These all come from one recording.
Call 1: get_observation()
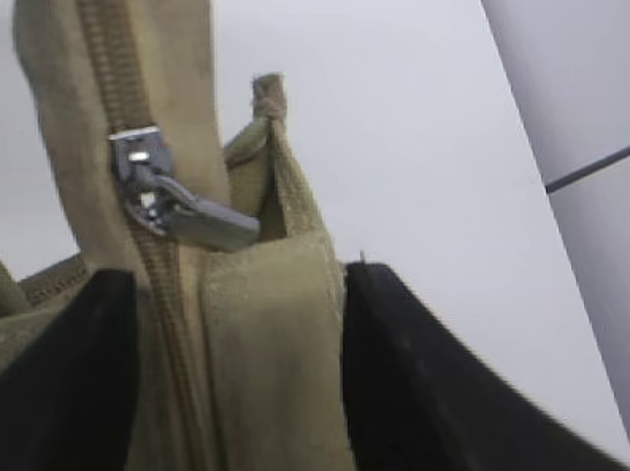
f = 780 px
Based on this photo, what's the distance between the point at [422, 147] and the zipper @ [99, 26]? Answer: around 0.338 m
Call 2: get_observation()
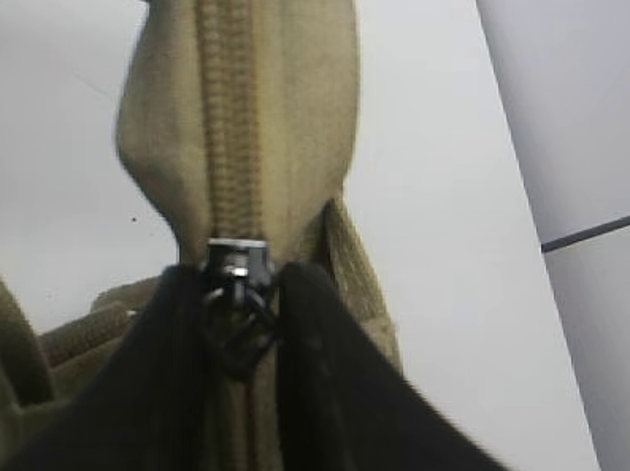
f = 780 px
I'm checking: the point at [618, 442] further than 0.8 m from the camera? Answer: no
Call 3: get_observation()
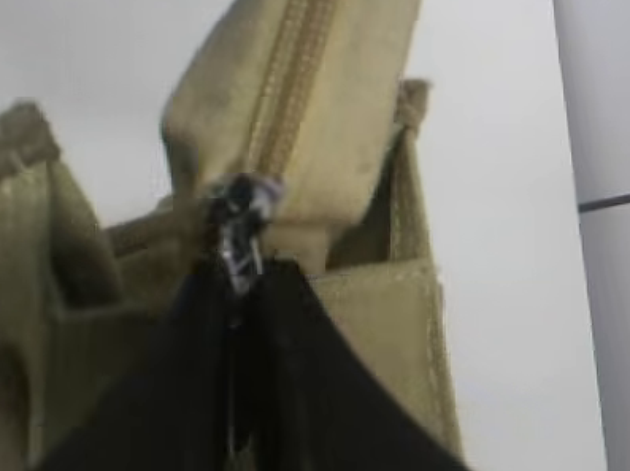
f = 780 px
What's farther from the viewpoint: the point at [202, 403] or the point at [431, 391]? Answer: the point at [431, 391]
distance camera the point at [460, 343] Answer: around 0.411 m
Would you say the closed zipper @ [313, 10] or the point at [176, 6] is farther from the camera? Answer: the point at [176, 6]
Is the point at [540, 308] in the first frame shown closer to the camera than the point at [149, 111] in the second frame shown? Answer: no
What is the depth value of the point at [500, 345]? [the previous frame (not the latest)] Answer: around 0.427 m
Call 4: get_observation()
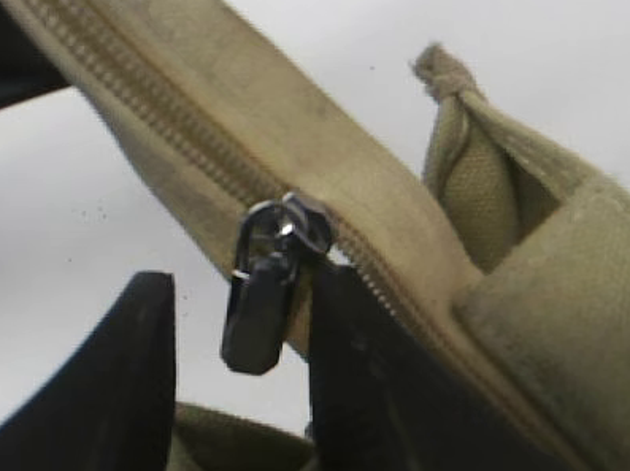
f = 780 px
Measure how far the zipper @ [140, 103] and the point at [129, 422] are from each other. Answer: around 0.042 m
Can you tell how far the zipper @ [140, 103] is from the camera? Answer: around 0.101 m
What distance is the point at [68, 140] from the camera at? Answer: around 0.382 m
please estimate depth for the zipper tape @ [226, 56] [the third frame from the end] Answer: around 0.099 m
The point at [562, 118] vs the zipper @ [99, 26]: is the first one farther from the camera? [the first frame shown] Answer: yes
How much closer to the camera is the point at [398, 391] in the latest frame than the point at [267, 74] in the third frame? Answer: 0.023 m
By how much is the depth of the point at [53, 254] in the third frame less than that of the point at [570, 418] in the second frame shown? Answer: 0.311 m
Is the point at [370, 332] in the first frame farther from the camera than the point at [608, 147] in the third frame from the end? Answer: no
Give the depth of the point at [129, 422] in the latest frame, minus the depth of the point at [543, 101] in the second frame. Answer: -0.426 m
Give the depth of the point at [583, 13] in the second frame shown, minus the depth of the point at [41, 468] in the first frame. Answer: 0.408 m
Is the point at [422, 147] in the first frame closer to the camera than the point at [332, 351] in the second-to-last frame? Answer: no
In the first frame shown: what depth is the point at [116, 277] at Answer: around 0.110 m
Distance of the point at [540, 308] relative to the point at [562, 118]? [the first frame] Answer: around 0.133 m
